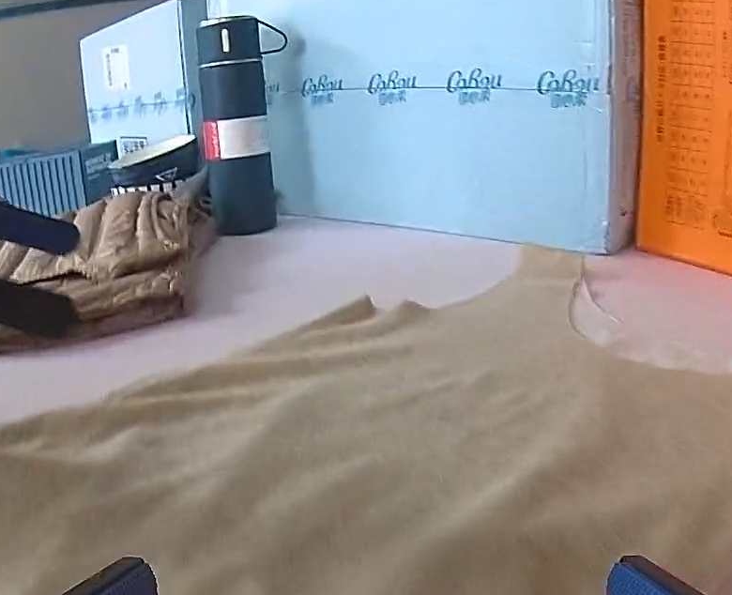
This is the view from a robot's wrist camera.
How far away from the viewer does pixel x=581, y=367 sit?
approx. 0.362 meters
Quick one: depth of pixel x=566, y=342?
approx. 0.397 meters
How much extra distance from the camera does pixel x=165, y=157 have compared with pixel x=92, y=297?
approx. 0.300 meters
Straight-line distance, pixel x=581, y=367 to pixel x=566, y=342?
approx. 0.037 meters
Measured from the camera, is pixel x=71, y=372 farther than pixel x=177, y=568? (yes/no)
yes
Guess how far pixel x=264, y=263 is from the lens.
approx. 0.603 meters
